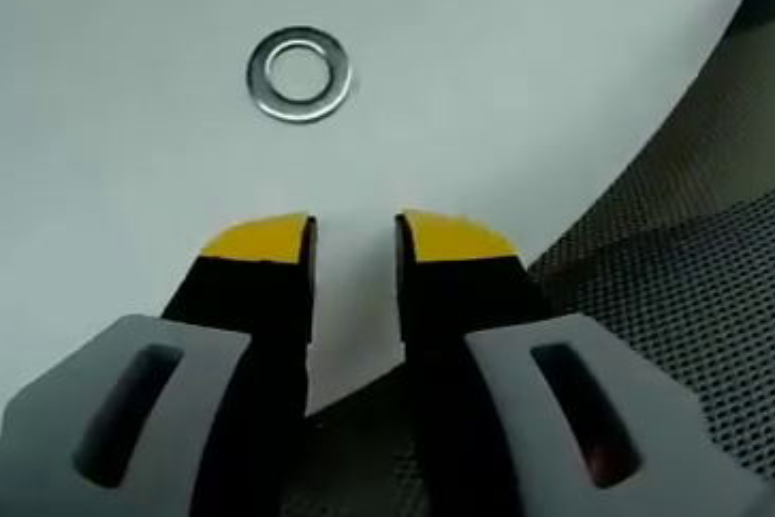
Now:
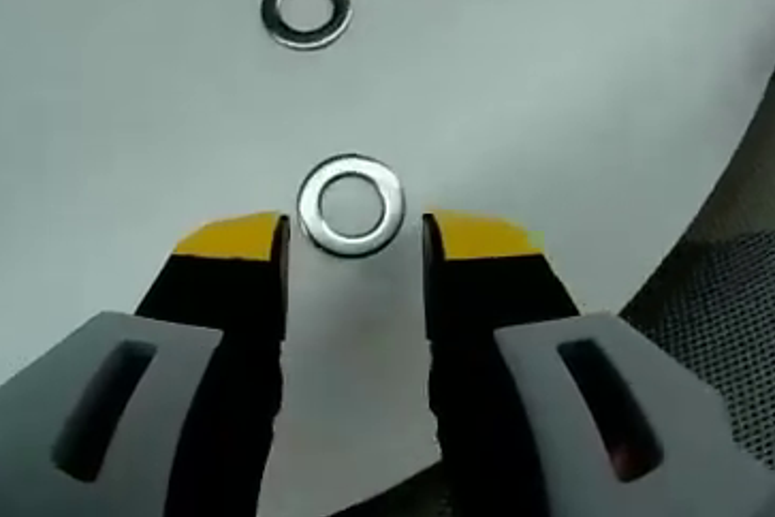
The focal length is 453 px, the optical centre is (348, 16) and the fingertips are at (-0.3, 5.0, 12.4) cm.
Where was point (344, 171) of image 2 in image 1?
[297, 43]
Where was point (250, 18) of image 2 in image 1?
out of view
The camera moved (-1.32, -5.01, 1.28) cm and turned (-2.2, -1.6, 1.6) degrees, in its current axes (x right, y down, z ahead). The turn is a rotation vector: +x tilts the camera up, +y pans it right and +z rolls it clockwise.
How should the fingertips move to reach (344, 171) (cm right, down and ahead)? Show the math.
Match in image 1: (297, 43)
Lens distortion: small
Without the rotation = (297, 43) rotated by (2.2, 1.6, -1.6) degrees = (310, 27)
Parallax in y = 27 - 171 = -144 px
Pixels from centre = 27 - 16 = 11 px
Depth = (focal length * move down - pixels from centre * move ahead) / parallax = (453 * (-5.01) - 11 * 1.28) / (-144) = (-2269.53 - 14.08) / (-144) = -2283.61 / (-144) = 15.9 cm
Right of the camera ~ -0.2 cm
Down from the camera ~ 5.6 cm
Offset = (right, down, depth) - fingertips = (-0.2, 5.6, 15.9) - (-0.3, 5.0, 12.4) = (0.1, 0.6, 3.5) cm
Between the fingers? no
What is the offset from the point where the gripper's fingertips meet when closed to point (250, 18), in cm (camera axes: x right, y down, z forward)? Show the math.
Match in image 1: out of view, so can't triangulate
Depth ~ 18.2 cm
Right of the camera = (x - centre x) * depth / focal length = (250 - 348) * 18.2 / 453 = -3.9 cm
Down from the camera = (y - centre y) * depth / focal length = (18 - 16) * 18.2 / 453 = 0.1 cm
Offset = (right, down, depth) - fingertips = (-3.9, 0.1, 18.2) - (-0.3, 5.0, 12.4) = (-3.6, -4.9, 5.8) cm
Between the fingers? no
